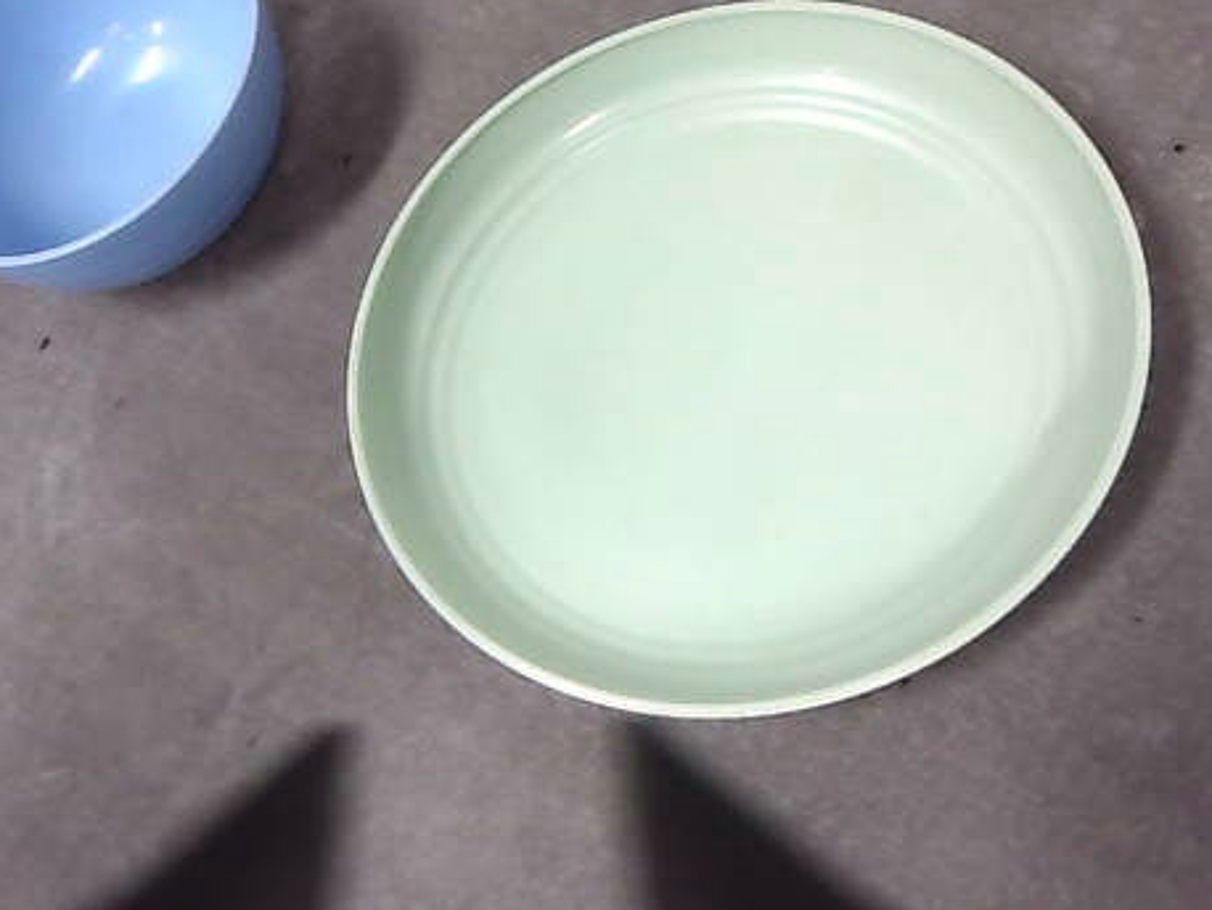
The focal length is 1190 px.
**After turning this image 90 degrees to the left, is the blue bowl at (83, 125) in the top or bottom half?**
bottom

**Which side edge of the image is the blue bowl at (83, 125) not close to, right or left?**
right

